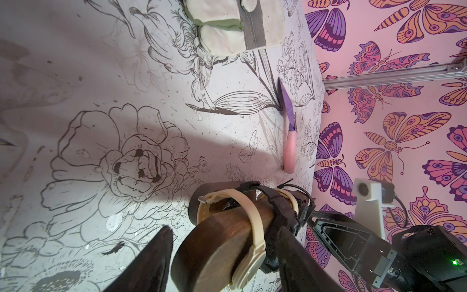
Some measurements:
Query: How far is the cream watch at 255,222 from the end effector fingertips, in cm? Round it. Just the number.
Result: 2
